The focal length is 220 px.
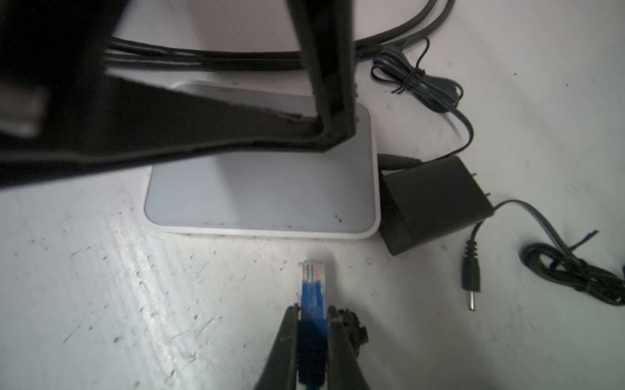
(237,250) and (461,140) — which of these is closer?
(237,250)

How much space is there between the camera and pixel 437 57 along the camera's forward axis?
0.173 meters

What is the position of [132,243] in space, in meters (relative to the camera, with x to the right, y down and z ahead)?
(-0.086, 0.023, 0.105)

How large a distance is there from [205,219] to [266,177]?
30 mm

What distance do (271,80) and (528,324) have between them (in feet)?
0.681

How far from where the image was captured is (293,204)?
9.8 cm

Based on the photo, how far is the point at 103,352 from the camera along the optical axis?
0.093 metres

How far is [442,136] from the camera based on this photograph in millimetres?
153

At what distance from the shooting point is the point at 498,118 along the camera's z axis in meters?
0.166

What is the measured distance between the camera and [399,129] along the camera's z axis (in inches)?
5.86

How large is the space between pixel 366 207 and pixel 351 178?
0.048 feet

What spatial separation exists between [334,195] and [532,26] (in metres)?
0.265

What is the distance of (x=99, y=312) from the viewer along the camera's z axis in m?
0.096

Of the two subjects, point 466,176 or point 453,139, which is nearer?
point 466,176

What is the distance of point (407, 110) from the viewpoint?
154 mm

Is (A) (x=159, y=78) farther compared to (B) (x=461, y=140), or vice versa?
(B) (x=461, y=140)

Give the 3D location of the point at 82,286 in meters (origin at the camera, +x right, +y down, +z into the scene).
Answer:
(-0.102, 0.040, 0.098)
